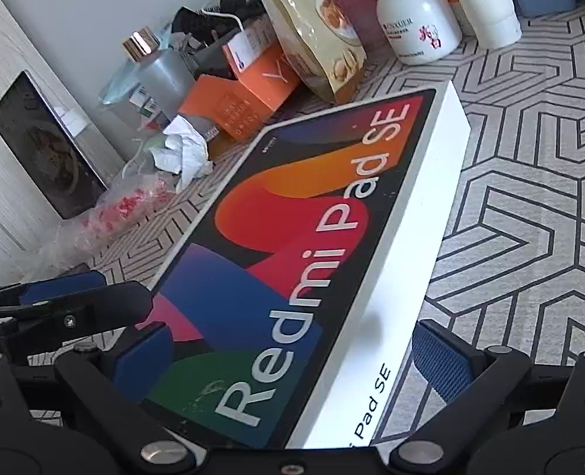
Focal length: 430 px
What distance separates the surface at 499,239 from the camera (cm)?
Around 21cm
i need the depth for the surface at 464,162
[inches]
Around 10in
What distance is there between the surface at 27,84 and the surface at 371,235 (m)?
Around 0.53m
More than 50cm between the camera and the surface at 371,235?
No
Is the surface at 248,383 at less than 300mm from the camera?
Yes
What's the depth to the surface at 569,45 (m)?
Around 0.29m
